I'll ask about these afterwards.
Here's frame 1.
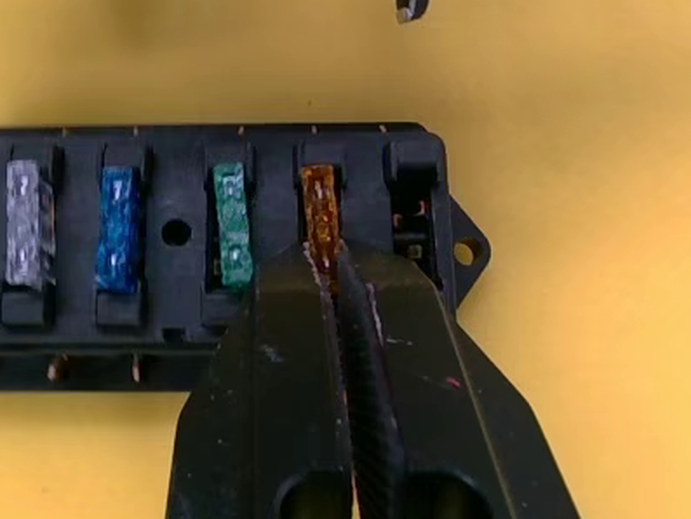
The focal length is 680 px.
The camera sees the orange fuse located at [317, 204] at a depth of 10.6cm.
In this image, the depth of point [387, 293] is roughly 8.2cm.
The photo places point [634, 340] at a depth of 13.4cm.
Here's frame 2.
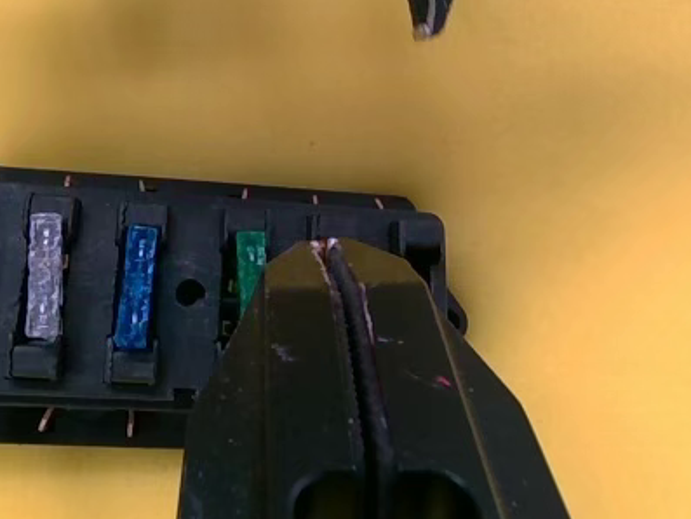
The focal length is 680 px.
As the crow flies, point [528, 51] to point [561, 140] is 2.0cm.
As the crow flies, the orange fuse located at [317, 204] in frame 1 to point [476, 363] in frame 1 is 4.2cm.
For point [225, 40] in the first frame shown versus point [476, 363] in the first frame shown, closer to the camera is point [476, 363] in the first frame shown.
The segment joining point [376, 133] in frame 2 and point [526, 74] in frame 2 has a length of 3.4cm.
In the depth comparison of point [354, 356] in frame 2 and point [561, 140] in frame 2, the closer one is point [354, 356] in frame 2.
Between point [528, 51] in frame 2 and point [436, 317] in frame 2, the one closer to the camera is point [436, 317] in frame 2.
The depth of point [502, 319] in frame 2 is 13.1cm.
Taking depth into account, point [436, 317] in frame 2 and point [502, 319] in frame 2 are 6.0cm apart.
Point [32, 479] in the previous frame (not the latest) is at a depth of 11.9cm.
